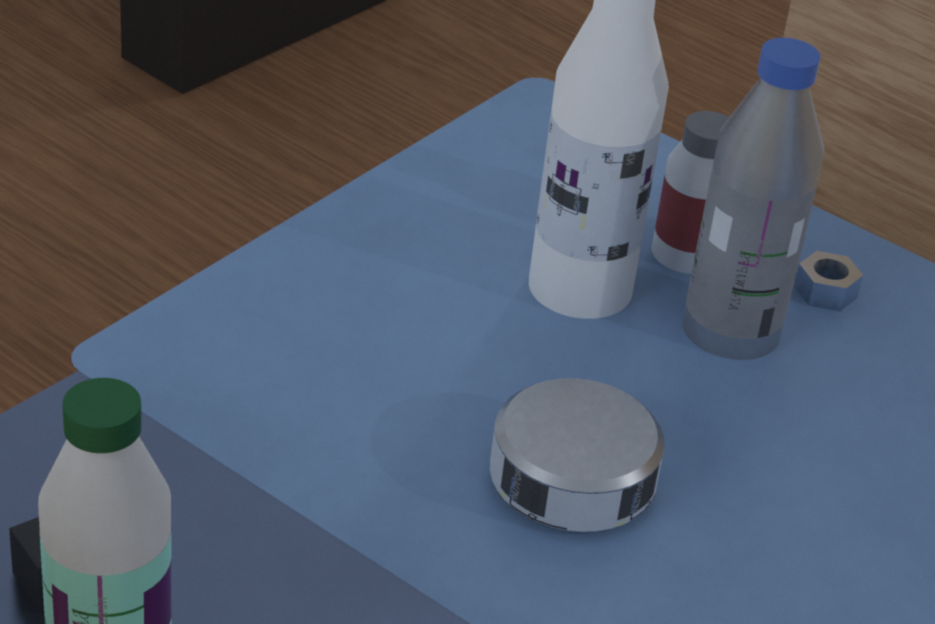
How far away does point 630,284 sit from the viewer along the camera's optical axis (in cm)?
111.6

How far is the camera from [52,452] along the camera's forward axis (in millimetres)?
986

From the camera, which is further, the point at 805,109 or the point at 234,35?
the point at 234,35

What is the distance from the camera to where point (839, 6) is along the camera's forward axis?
1483mm

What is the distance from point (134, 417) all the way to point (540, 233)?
38.8cm

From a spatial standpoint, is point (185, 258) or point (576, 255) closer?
point (576, 255)

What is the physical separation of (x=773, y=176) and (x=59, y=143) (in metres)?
1.529

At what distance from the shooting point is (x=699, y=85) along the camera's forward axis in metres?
2.641

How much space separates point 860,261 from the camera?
1180 millimetres

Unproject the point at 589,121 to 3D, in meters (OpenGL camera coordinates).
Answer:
(0.064, 0.100, -1.035)

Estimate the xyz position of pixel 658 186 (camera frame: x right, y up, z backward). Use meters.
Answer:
(0.118, 0.078, -1.224)

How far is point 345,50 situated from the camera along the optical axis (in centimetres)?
263.1

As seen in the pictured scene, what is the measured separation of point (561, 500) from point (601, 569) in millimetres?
38

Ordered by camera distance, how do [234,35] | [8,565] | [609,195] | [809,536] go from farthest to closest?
[234,35] → [609,195] → [809,536] → [8,565]

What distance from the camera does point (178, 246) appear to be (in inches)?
88.66

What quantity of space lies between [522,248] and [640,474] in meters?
0.235

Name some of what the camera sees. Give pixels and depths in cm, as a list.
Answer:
- bottle [757, 209]: 103.3 cm

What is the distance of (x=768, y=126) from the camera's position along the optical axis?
39.88 inches
